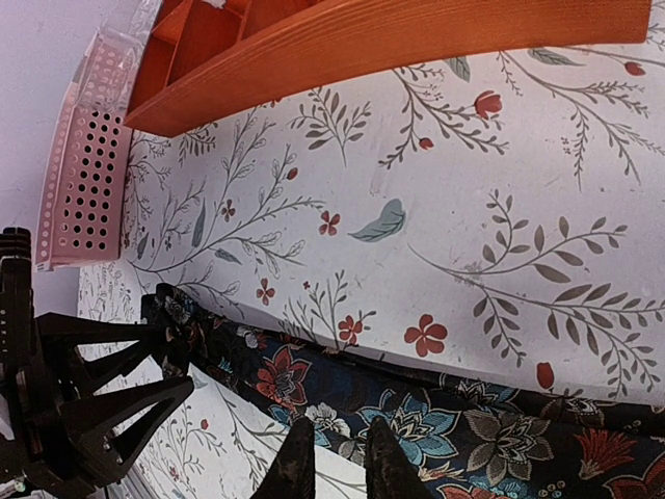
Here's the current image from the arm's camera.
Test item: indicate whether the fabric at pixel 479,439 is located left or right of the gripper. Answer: Right.
